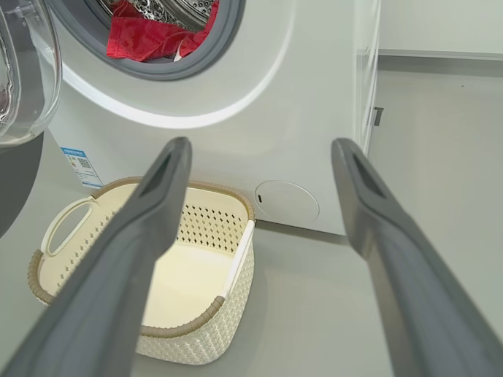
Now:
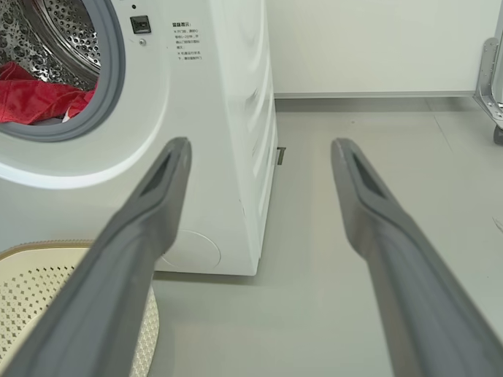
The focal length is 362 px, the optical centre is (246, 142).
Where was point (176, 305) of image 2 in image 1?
[271, 255]
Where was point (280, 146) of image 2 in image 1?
[378, 107]
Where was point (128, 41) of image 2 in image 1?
out of view
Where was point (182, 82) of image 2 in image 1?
[308, 21]
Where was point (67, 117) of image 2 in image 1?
[179, 57]
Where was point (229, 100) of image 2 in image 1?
[357, 43]
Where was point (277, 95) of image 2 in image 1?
[382, 52]
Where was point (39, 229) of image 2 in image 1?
[142, 166]
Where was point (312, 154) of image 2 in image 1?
[414, 118]
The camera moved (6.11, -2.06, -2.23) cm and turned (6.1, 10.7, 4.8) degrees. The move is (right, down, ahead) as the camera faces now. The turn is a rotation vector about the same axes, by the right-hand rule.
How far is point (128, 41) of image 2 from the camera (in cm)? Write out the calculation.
In image 1: out of view, so can't triangulate
Depth ≈ 45.5 cm
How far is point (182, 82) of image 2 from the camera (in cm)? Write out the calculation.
In image 1: (308, 21)
Lens distortion: small
With the camera's turn undone = (308, 21) rotated by (-6.1, -10.7, -4.8) degrees = (231, 62)
Parallax in x = 231 − 182 = 49 px
Pixels from centre = 231 − 246 = -15 px
Depth = (focal length × move right − pixels from centre × move ahead) ÷ parallax = (362 × 6.11 − (-15) × (-2.23)) ÷ 49 = (2211.82 − 33.45) ÷ 49 = 2178.37 ÷ 49 = 44.5 cm
